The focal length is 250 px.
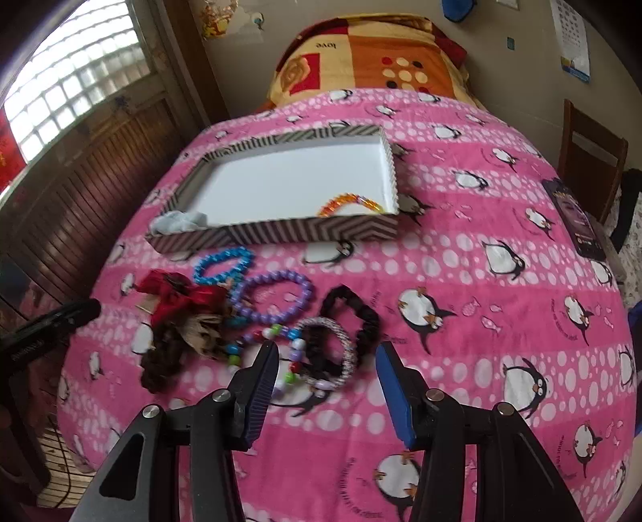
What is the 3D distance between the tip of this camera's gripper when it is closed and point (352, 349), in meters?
0.050

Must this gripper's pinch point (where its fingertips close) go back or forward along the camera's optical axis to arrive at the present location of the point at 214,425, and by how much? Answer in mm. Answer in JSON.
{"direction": "back", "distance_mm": 68}

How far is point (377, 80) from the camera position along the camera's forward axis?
0.425 meters

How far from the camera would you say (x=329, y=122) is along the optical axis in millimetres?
399

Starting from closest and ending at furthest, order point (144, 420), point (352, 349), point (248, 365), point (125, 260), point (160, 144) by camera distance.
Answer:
point (144, 420) < point (352, 349) < point (248, 365) < point (125, 260) < point (160, 144)

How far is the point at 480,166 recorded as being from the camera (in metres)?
0.294

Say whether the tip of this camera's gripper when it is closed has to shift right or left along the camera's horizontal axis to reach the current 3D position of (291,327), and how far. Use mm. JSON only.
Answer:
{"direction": "left", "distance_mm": 28}

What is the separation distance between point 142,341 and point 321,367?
8.53 inches

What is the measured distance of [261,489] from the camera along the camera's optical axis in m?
0.136

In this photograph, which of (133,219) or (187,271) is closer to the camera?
(187,271)

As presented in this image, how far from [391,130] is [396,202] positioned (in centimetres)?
24.8

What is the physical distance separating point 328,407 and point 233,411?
0.115m

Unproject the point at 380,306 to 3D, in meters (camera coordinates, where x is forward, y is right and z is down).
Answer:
(0.208, 0.049, 0.018)

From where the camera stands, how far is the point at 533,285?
186 mm

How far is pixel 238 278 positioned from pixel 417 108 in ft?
1.545

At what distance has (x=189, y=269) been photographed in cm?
27.4

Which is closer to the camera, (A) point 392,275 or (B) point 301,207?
(A) point 392,275

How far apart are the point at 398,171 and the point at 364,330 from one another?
24.0cm

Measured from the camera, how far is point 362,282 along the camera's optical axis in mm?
223

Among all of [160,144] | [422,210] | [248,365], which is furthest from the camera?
[160,144]

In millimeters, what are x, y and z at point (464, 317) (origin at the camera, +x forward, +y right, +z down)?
(186, 122, 28)

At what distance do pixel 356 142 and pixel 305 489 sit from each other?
0.449m

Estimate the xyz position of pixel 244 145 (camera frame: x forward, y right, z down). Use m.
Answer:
(0.380, -0.142, -0.250)

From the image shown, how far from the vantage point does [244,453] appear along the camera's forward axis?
0.154 m

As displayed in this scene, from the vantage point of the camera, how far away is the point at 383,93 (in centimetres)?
40.3

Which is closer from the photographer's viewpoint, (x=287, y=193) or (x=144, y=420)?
(x=144, y=420)

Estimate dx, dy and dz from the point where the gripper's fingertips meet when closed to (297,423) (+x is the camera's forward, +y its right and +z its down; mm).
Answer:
(36, -20, 68)
